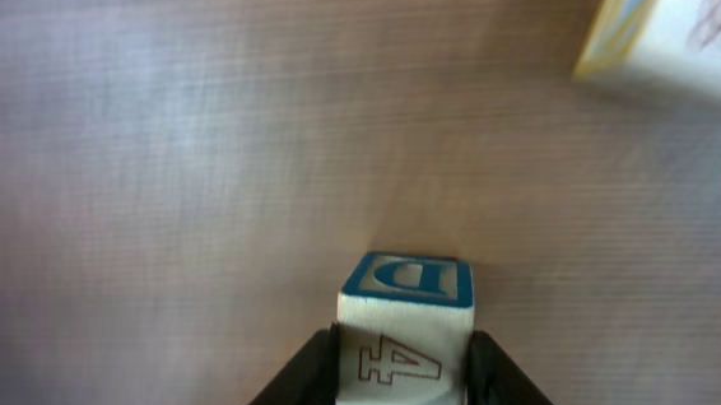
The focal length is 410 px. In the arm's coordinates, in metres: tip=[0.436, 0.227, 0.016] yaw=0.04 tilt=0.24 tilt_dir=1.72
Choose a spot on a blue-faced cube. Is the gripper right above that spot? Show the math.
Blue-faced cube: pixel (405, 306)
Going straight down, the gripper lands at: (402, 350)
Offset right in the image ≈ 0.001 m
Offset up in the image ≈ 0.013 m
Image right, in the arm's axes = (cos(yaw), sin(yaw)) = (cos(0.04), sin(0.04)) = (0.999, 0.040)
Image up, in the arm's axes = (-sin(yaw), cos(yaw)) = (-0.040, 0.999)
Move = offset right * image right + offset up * image up = 0.001 * (0.999, 0.040) + 0.013 * (-0.040, 0.999) = (0.000, 0.013) m
New position = tip + move = (0.436, 0.227) + (0.000, 0.013) = (0.436, 0.240) m
Length of the move = sqrt(0.000^2 + 0.013^2) = 0.013 m
Lined up (within 0.02 m)? 0.013 < 0.02, so yes
